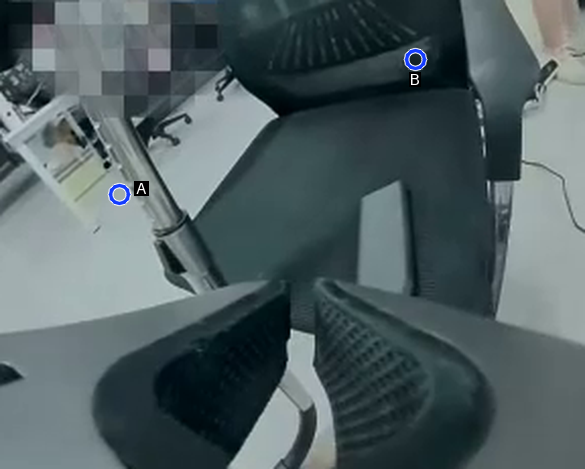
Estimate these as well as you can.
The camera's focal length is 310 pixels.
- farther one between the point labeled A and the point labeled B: The point labeled A.
